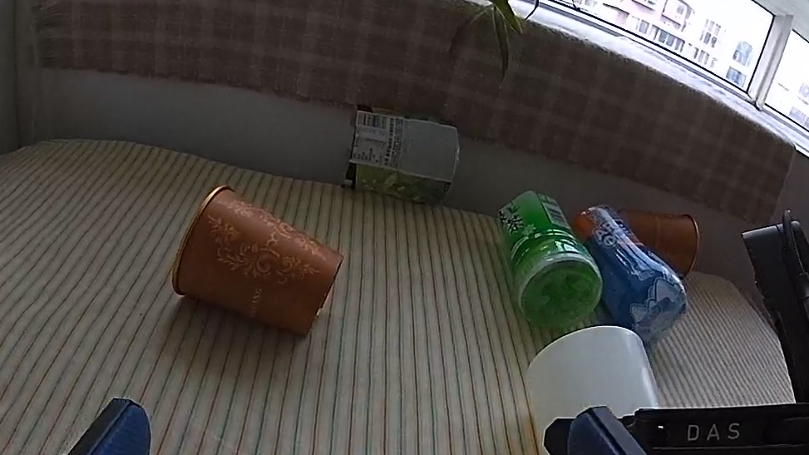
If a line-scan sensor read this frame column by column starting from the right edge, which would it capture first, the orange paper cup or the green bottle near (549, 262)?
the green bottle
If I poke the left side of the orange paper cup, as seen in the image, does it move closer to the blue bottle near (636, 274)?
yes
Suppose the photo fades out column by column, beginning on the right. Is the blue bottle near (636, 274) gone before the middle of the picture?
yes
